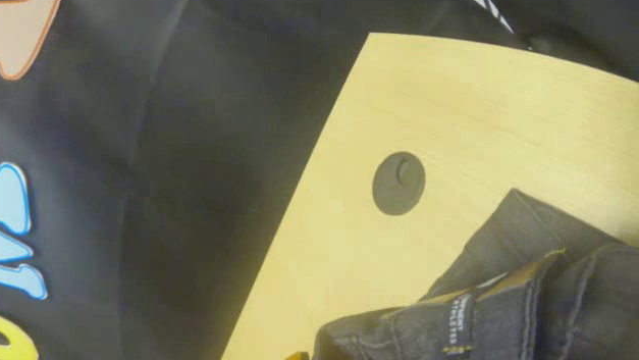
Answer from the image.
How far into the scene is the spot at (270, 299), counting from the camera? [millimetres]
433 mm or so.
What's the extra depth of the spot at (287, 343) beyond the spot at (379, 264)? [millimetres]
That's about 87 mm.
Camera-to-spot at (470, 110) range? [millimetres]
Estimated at 243 mm.
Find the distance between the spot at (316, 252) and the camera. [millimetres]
367 mm, roughly.
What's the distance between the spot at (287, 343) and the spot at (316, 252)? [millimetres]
Roughly 147 mm in a straight line.
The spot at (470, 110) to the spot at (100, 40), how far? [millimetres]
approx 479 mm
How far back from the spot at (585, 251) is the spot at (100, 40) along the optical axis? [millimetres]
About 210 mm further away.
